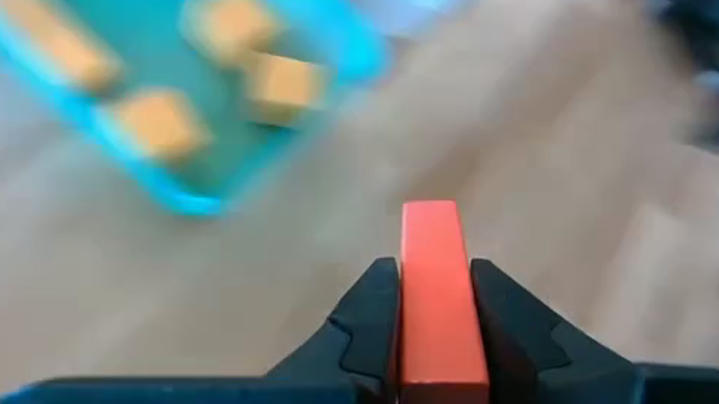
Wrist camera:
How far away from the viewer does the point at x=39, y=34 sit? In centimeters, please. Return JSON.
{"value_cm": 23.1}
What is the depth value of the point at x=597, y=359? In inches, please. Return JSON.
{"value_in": 2.5}
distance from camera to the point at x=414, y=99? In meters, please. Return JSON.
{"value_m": 0.322}
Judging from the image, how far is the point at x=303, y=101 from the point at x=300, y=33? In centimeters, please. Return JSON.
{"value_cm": 4.6}
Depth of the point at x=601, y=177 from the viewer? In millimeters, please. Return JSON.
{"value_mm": 368}
